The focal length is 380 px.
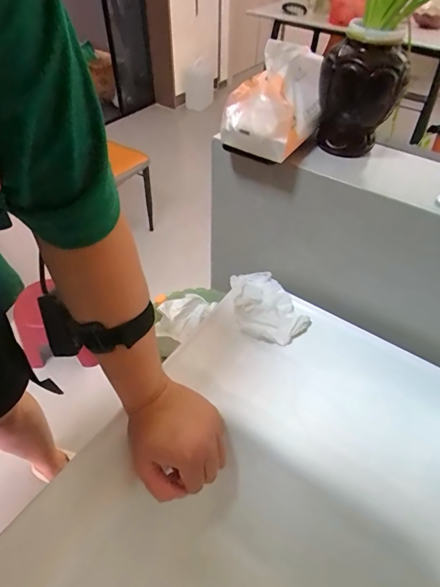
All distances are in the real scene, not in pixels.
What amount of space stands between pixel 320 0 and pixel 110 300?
2265 millimetres

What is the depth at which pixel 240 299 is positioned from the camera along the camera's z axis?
1.786 feet

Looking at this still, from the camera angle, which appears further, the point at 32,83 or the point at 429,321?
the point at 429,321

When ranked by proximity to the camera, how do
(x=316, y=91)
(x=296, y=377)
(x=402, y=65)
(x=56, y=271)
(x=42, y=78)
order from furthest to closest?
(x=296, y=377) → (x=316, y=91) → (x=402, y=65) → (x=56, y=271) → (x=42, y=78)

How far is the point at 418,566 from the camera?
0.362 m

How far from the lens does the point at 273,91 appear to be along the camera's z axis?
0.418m

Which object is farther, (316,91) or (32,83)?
(316,91)

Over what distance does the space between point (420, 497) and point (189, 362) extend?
0.376 meters

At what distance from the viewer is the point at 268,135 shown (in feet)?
1.410

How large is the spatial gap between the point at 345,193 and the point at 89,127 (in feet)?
0.997

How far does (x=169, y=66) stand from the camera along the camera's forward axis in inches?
100.48

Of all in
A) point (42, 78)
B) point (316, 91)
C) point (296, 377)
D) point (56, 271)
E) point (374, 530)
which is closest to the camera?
point (42, 78)

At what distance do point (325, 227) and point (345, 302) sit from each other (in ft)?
0.410

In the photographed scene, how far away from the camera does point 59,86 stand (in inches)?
8.79

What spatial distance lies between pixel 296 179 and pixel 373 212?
102mm

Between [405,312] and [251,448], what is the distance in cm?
28.2

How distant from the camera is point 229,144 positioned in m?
0.471

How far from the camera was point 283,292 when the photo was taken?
22.58 inches

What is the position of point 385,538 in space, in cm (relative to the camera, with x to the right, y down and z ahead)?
(16.5, 24.5, 37.8)

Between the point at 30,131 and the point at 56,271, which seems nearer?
the point at 30,131

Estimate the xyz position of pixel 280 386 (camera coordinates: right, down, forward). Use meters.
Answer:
(0.096, 0.147, 0.595)

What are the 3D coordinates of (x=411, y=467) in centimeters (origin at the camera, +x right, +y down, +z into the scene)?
(24.9, 22.6, 49.1)

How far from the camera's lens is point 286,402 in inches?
23.16
